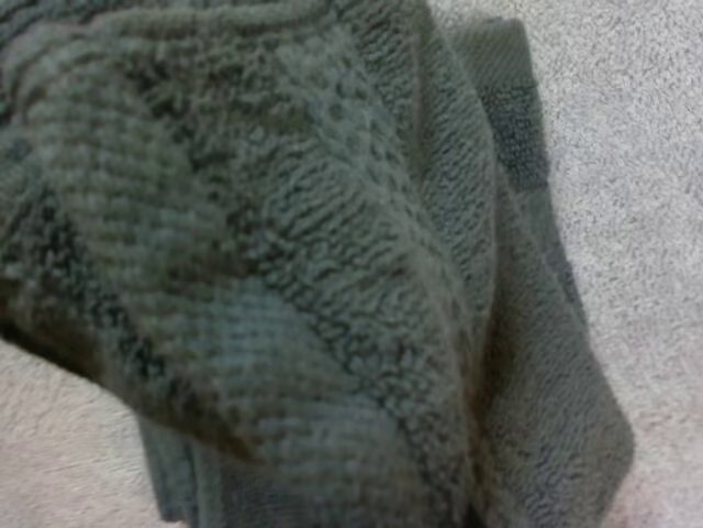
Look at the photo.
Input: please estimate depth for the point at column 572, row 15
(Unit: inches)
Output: 8.0in.
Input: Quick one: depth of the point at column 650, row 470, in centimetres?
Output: 23.5cm.
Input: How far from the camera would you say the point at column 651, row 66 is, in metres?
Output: 0.206m.
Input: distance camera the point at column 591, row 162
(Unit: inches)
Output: 8.3in.
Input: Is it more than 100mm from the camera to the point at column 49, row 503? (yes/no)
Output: Yes.
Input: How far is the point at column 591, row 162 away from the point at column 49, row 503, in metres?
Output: 0.209m.
